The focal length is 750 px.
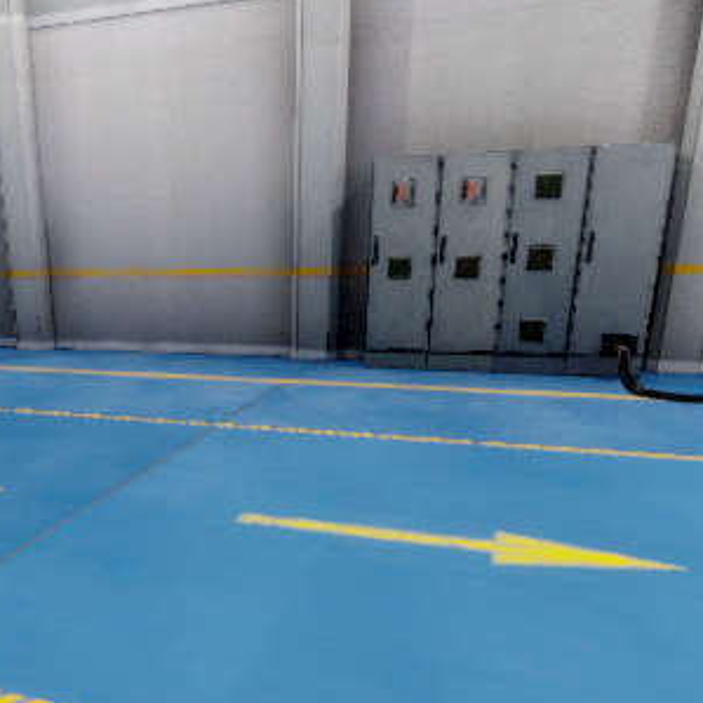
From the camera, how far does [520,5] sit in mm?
8890

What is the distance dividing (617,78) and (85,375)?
622 cm

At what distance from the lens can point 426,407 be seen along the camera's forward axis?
6851 mm

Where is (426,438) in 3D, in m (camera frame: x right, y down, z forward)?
(0.52, 0.68, 5.78)

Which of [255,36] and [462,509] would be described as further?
[255,36]

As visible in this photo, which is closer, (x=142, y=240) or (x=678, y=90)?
(x=678, y=90)

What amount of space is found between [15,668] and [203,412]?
13.8 feet

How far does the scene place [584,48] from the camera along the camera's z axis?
883cm

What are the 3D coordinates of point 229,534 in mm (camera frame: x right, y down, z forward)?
(-623, 935, 3692)

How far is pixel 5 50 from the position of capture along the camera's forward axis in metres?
9.75

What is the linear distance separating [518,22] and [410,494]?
6.14 metres

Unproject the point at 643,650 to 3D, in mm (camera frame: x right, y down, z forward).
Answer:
(1031, 1093, 2804)

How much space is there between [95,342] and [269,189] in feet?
10.3

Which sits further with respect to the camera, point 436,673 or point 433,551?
point 433,551

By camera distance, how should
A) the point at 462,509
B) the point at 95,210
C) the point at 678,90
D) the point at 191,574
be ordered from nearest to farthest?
the point at 191,574 → the point at 462,509 → the point at 678,90 → the point at 95,210

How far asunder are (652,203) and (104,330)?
6556mm

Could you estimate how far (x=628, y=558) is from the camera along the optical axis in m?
3.66

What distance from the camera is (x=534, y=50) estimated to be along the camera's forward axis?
8.92m

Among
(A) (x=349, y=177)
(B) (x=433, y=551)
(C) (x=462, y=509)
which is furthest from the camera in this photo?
(A) (x=349, y=177)

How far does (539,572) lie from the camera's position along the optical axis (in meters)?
3.44

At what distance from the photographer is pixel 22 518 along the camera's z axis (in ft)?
12.4

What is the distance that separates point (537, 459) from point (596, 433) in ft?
3.13

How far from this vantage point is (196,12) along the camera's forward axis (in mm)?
9492
